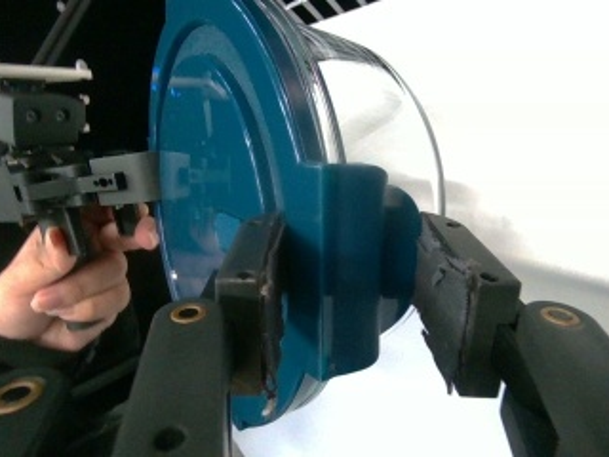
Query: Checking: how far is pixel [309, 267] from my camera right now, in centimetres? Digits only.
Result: 9.2
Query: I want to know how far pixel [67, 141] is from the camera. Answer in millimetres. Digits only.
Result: 256
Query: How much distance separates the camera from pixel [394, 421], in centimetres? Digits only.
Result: 35.8
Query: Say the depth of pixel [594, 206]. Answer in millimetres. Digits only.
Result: 301
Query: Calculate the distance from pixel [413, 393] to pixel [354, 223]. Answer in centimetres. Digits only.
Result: 31.4
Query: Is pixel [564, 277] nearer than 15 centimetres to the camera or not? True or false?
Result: False
